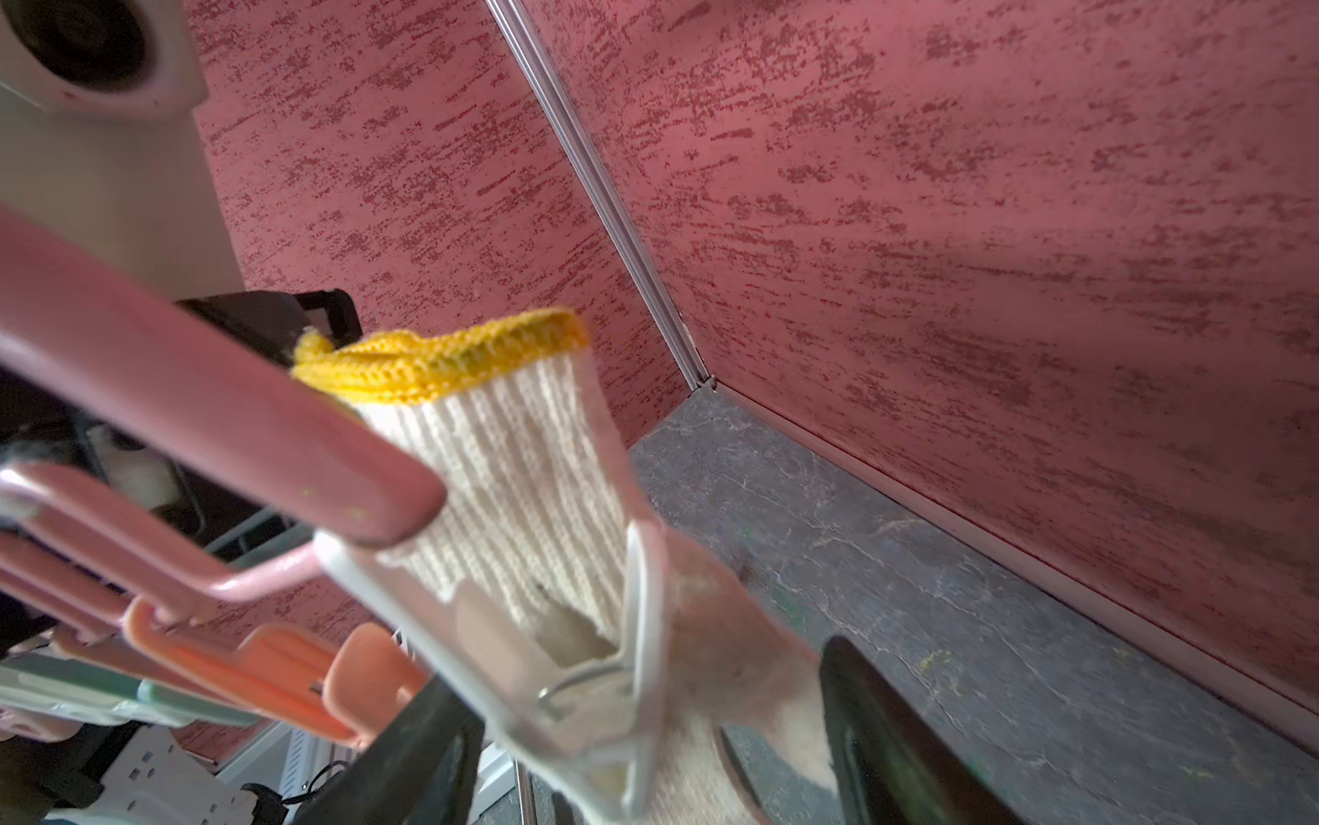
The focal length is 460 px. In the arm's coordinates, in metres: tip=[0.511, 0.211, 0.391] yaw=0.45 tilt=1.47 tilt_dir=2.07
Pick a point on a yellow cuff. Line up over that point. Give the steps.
Yellow cuff: pixel (441, 359)
Where the gripper would land: (654, 667)
Offset right in the picture ≈ -0.002 m
Offset up in the picture ≈ 0.009 m
Picture right, in the arm's axes = (cos(yaw), sin(yaw)) = (cos(0.45), sin(0.45)) = (0.900, 0.435)
Picture up, in the arm's axes = (-sin(yaw), cos(yaw)) = (-0.435, 0.900)
Move = offset right × picture right + offset up × picture up = -0.002 × (0.900, 0.435) + 0.009 × (-0.435, 0.900) = (-0.006, 0.007) m
Goal = tip + move = (0.511, 0.211) + (-0.006, 0.007) = (0.505, 0.218) m
Distance to move = √((-0.006)² + 0.007²) = 0.009 m
Lined up already (within 0.02 m)? 0.009 < 0.02, so yes
